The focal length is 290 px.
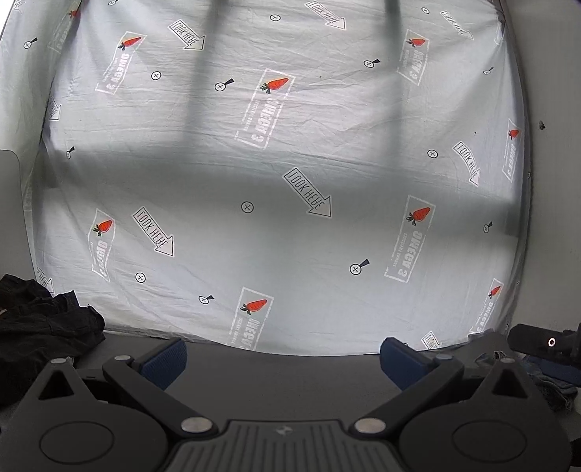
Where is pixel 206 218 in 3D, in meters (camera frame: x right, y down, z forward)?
(-0.214, -0.046, 0.731)

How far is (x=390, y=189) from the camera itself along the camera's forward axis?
2.437ft

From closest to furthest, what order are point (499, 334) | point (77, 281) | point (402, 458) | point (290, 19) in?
point (402, 458) < point (290, 19) < point (77, 281) < point (499, 334)

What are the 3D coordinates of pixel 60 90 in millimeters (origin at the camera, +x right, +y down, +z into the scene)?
(-764, -527, 679)

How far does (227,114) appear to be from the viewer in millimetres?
711

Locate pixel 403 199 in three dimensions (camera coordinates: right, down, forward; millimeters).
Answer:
(300, -101, 746)

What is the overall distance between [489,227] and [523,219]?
0.706 ft

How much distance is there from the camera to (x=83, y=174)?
72.0 cm

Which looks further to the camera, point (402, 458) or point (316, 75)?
point (316, 75)

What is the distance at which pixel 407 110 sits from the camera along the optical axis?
74.2 centimetres

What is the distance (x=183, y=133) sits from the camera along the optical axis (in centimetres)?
71.0

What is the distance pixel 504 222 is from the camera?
0.837m

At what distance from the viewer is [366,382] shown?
695 mm

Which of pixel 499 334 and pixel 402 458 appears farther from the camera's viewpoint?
pixel 499 334

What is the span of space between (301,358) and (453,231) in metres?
0.587

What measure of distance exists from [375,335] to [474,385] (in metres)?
0.800

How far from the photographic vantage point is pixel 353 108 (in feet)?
2.405

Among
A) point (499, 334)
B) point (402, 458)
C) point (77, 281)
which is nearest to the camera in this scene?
point (402, 458)

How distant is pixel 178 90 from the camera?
0.698 metres

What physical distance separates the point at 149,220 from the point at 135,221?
4.5 cm

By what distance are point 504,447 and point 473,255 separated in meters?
0.953

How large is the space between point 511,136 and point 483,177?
0.253m

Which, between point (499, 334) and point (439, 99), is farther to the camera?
point (499, 334)
